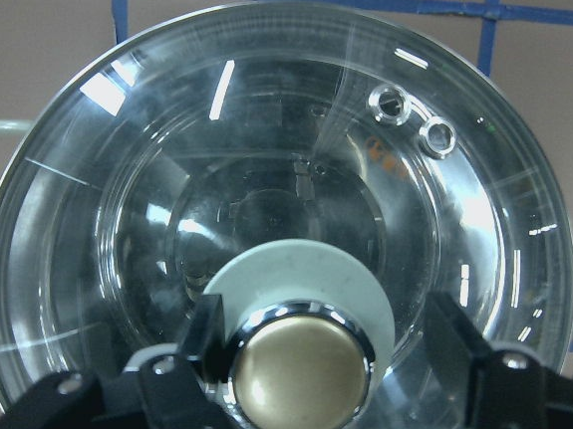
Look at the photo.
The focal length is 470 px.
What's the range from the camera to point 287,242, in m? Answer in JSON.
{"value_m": 0.155}
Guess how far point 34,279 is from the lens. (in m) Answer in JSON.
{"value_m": 0.190}
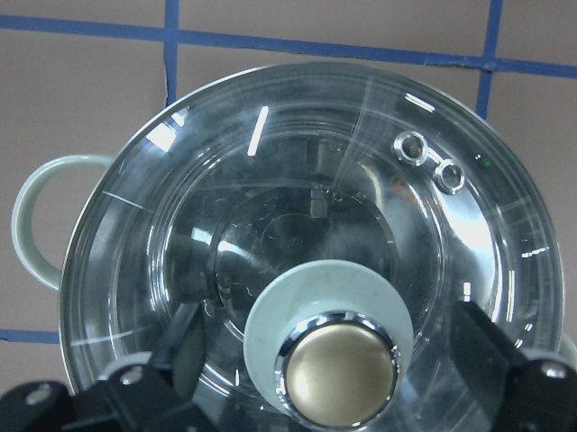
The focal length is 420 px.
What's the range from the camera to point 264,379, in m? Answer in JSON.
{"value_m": 0.162}
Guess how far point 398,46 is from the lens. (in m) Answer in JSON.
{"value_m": 0.321}
